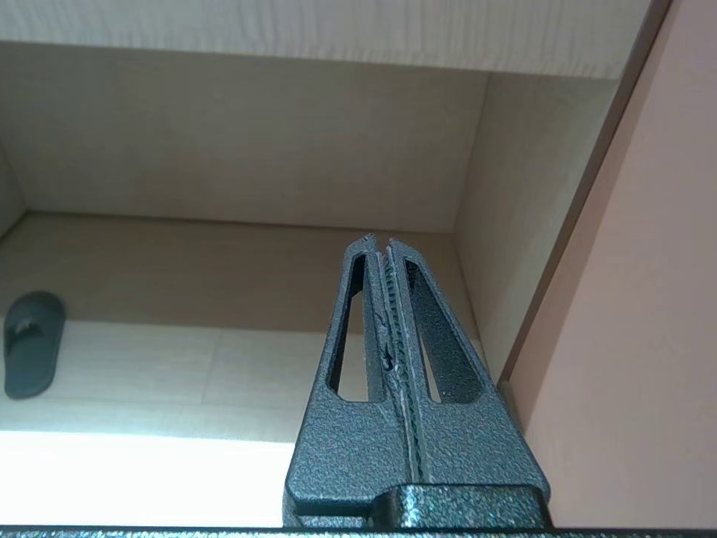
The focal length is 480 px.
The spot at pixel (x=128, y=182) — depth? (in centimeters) Approximately 122.5 centimeters
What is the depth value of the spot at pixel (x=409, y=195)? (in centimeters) Approximately 125.5 centimeters
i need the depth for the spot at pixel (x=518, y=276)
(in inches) Approximately 33.1 inches
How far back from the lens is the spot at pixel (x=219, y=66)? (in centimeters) Approximately 104.2 centimeters
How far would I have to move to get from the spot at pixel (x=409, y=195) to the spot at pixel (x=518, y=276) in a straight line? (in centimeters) Approximately 48.3 centimeters
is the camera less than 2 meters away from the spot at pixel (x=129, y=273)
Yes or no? Yes
